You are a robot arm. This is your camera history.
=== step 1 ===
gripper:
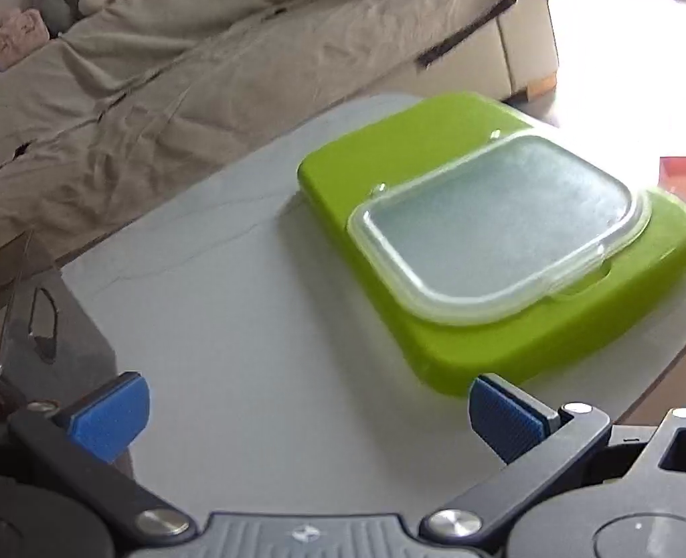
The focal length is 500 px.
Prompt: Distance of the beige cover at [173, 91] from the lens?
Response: Somewhere near 1043 millimetres.

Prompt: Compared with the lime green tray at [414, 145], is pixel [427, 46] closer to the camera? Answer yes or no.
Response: No.

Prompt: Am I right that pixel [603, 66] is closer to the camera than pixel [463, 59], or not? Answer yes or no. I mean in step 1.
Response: No.

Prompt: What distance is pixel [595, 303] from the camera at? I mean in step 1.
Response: Around 267 millimetres.

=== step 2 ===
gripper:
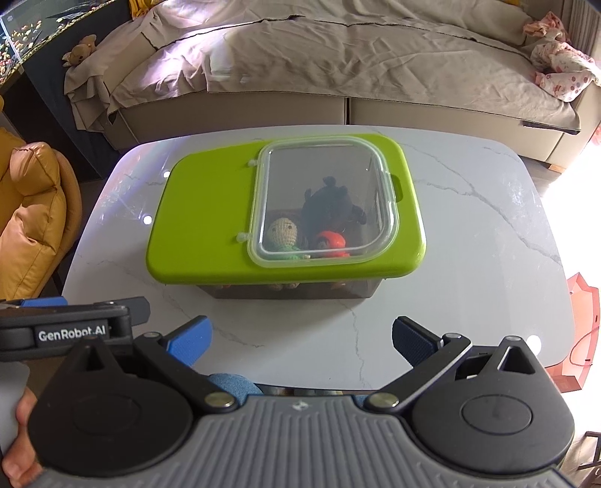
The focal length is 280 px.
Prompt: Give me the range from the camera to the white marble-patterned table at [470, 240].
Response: 469 millimetres, roughly.

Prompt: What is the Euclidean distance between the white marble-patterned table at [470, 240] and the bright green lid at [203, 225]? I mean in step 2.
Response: 469 millimetres

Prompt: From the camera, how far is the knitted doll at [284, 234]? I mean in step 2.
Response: About 337 millimetres.

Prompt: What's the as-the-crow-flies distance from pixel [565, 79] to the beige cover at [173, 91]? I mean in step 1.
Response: Estimated: 1192 millimetres.

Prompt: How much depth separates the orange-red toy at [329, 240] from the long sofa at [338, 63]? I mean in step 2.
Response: 492 millimetres behind.

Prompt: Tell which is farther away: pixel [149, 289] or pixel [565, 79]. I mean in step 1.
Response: Farther: pixel [565, 79]

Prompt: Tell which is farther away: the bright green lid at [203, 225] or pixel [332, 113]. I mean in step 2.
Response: Pixel [332, 113] is more distant.

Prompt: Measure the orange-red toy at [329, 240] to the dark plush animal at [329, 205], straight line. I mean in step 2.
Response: The distance is about 50 millimetres.

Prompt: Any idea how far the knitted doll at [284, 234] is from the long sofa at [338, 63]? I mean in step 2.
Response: Somewhere around 823 millimetres.

